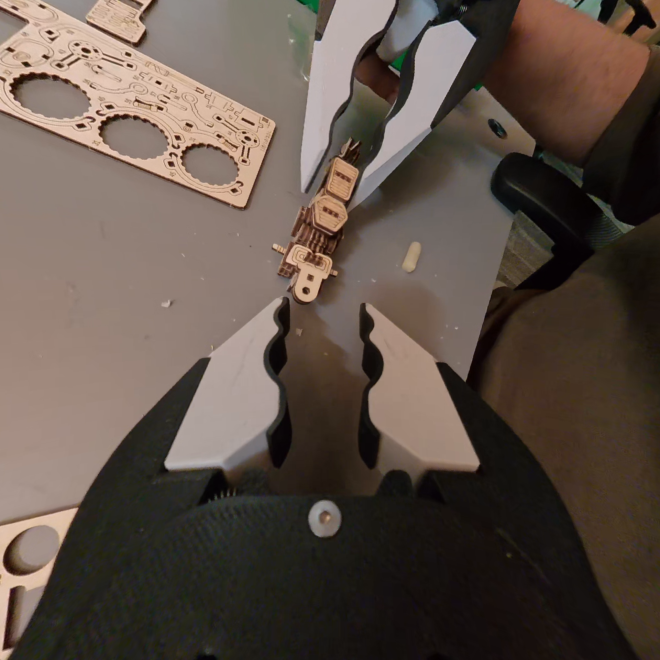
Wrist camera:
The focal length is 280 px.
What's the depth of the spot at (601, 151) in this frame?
Maybe 0.246 meters.
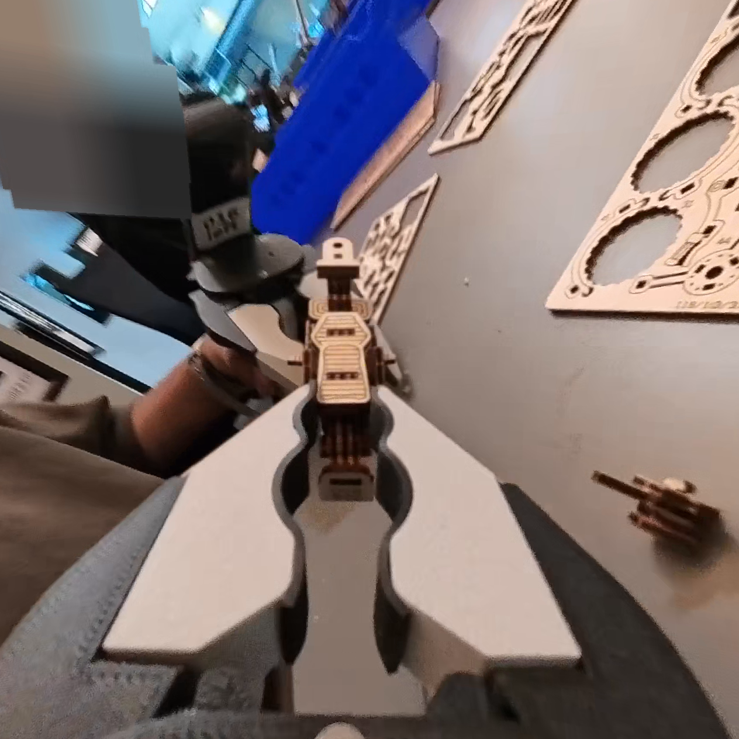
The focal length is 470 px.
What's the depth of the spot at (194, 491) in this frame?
Maybe 0.086 meters.
